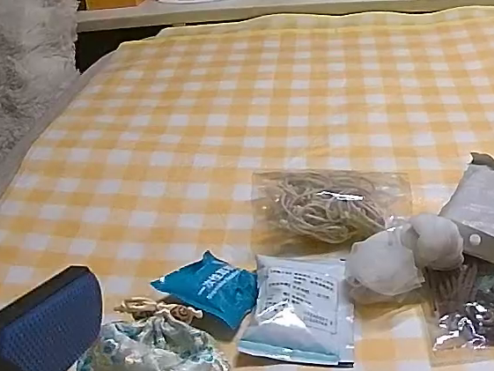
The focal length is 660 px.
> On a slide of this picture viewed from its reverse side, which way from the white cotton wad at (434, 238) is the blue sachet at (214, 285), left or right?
Right
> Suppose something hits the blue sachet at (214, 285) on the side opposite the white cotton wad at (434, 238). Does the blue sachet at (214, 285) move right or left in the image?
Right
